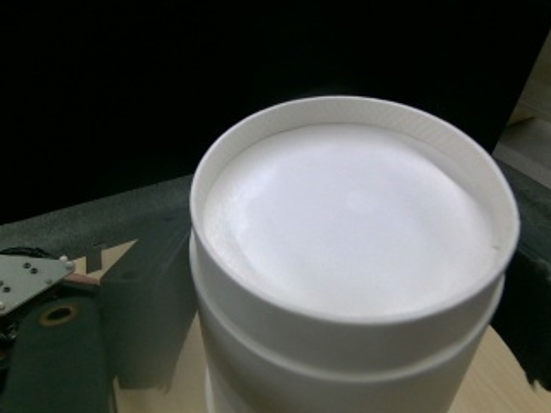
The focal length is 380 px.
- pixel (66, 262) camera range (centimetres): 31
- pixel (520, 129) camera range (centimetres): 183
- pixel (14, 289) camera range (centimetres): 29
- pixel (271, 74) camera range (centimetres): 104
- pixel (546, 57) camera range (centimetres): 137
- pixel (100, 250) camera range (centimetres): 55
